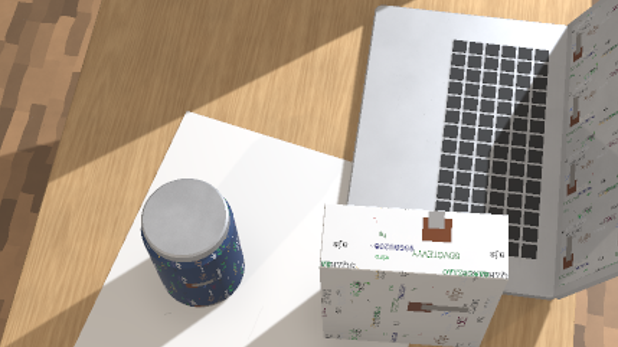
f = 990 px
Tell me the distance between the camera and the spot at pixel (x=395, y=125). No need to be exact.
About 1105 mm.
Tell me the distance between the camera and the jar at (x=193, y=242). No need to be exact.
About 913 mm.
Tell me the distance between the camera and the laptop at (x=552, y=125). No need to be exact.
About 1099 mm.
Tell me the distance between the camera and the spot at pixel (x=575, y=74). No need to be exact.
About 1107 mm.
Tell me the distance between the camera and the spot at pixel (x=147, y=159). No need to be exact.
About 1110 mm.
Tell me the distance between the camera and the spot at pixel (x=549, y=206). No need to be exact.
About 1054 mm.
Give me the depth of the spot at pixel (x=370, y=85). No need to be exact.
About 1129 mm.
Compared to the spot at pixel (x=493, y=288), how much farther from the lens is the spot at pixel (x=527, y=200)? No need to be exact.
About 215 mm.
